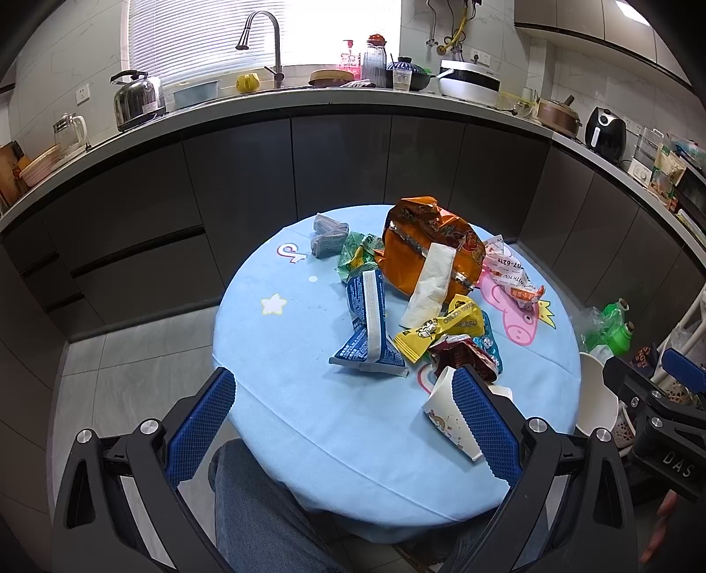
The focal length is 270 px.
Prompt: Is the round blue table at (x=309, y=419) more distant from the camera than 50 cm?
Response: No.

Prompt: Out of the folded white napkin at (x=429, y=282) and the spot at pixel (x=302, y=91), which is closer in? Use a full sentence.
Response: Between the folded white napkin at (x=429, y=282) and the spot at pixel (x=302, y=91), the one closer to the camera is the folded white napkin at (x=429, y=282).

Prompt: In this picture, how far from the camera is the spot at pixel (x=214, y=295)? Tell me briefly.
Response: The depth of the spot at pixel (x=214, y=295) is 104.7 cm.

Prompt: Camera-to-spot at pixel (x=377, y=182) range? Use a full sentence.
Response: The spot at pixel (x=377, y=182) lies at roughly 93.4 cm from the camera.

